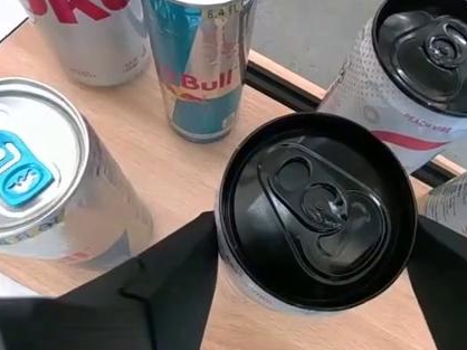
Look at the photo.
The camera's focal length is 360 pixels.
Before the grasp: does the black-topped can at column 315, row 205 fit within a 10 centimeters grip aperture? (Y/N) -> Y
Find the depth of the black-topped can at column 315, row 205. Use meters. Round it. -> 0.10
